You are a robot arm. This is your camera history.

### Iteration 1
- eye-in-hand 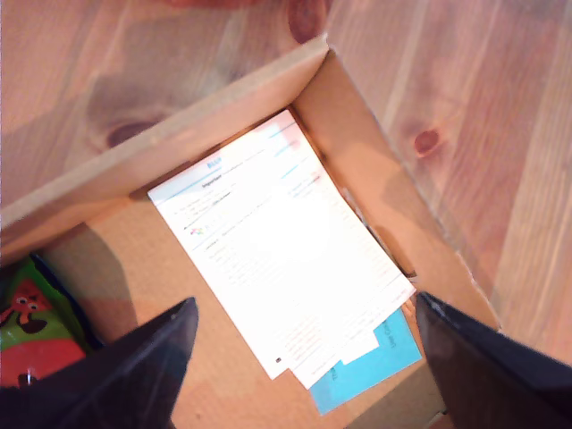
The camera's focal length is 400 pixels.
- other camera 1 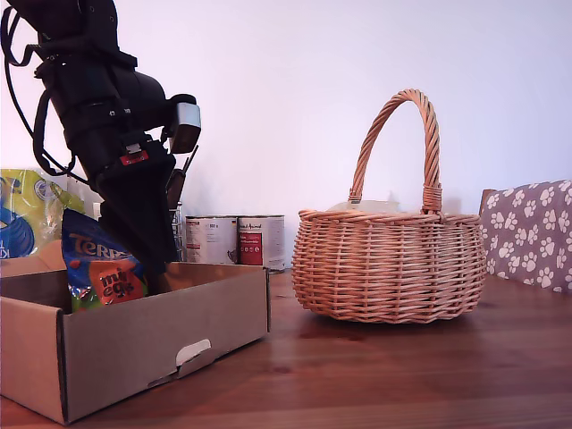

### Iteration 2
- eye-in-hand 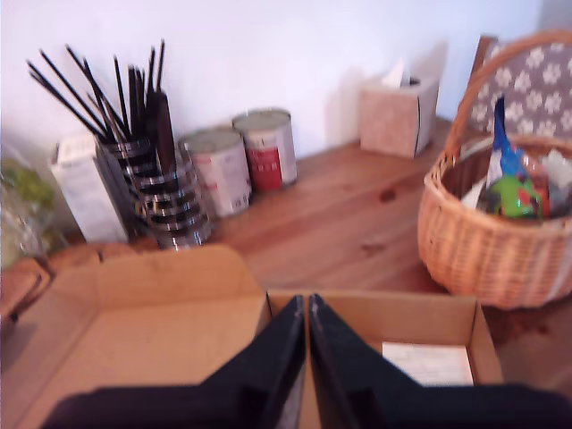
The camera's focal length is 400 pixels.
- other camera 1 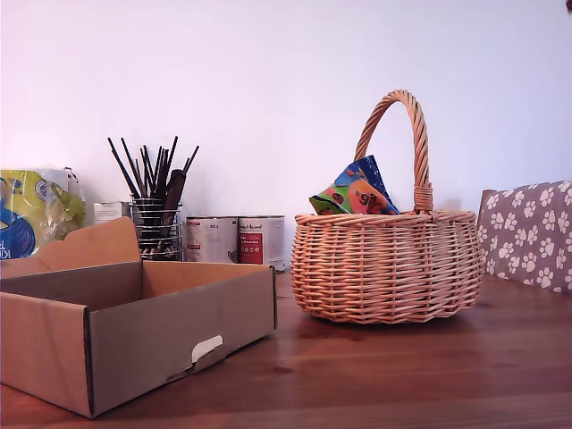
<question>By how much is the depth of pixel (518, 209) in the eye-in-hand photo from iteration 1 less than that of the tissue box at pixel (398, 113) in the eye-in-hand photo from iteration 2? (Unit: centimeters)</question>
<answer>50.2</answer>
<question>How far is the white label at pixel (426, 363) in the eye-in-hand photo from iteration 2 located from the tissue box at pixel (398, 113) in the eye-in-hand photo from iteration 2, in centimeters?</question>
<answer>47.1</answer>
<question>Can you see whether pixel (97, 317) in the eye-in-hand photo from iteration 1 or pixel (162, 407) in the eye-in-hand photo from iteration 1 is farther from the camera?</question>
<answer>pixel (97, 317) in the eye-in-hand photo from iteration 1</answer>
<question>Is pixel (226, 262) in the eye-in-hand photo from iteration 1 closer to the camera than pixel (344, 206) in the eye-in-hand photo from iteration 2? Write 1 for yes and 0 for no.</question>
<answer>1</answer>
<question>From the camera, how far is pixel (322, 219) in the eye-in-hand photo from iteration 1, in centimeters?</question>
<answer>19.7</answer>
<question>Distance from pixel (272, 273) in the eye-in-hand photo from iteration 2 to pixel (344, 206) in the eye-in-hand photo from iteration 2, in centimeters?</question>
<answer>18.5</answer>
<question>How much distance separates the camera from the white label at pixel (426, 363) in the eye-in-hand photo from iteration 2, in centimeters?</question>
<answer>39.0</answer>
